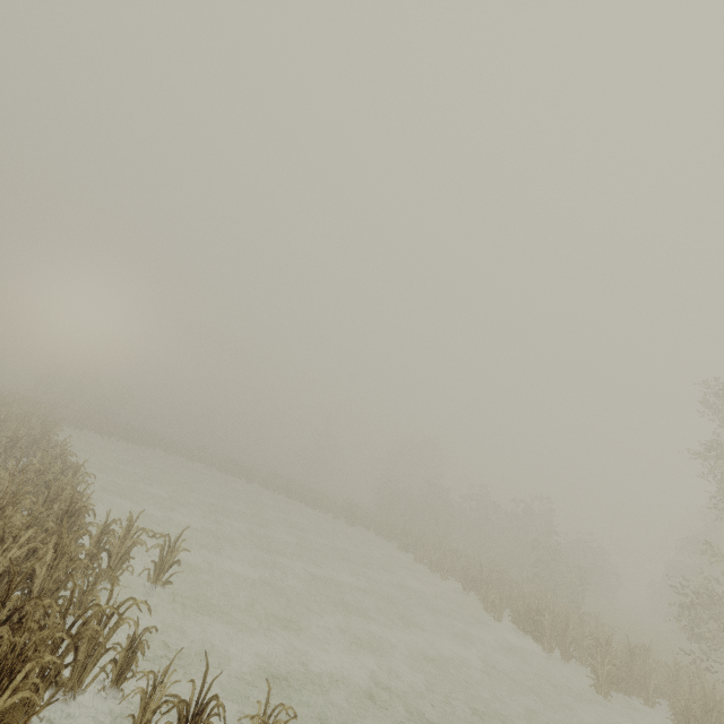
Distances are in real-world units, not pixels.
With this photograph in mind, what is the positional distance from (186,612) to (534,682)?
1080cm

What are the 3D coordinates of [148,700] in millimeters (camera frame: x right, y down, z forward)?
(-2688, 4270, 4562)

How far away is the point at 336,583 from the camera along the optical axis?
50.9ft

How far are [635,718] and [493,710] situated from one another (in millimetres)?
6102

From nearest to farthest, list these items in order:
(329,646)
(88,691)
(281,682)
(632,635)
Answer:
(88,691) → (281,682) → (329,646) → (632,635)

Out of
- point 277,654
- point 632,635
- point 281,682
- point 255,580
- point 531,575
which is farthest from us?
point 531,575

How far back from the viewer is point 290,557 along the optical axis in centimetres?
1728

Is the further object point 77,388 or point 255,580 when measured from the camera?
point 77,388

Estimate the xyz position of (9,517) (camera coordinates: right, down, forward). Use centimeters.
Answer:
(-646, 285, 664)

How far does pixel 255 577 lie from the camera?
12805 millimetres

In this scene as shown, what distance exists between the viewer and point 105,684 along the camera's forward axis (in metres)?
5.20

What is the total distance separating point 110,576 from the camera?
8.12 meters

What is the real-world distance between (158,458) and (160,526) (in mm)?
24114

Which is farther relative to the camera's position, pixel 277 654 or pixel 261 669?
pixel 277 654

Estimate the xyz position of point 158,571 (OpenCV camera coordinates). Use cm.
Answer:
(-485, 501, 865)

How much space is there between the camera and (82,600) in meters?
6.60

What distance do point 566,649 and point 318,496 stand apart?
26.7 meters

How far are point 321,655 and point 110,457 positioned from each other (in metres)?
25.8

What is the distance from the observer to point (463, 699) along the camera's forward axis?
8.91m

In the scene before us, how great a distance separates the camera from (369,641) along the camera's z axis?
34.5 ft

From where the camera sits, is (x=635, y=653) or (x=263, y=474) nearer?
(x=635, y=653)

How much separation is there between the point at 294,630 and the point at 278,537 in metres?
11.5
